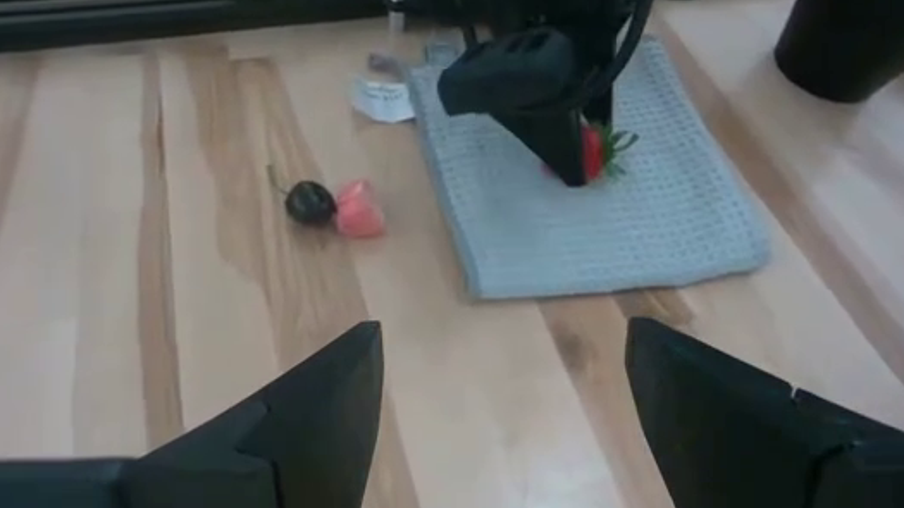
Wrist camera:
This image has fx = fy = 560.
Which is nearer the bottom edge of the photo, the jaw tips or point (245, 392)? Point (245, 392) is closer to the bottom edge than the jaw tips.
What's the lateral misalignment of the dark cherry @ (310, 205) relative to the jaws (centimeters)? It's 8.6 centimeters left.
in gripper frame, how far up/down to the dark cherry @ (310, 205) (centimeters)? Shift 3.0 centimeters down.
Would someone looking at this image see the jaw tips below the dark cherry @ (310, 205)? Yes.
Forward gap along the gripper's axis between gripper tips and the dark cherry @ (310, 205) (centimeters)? Roughly 18.7 centimeters.
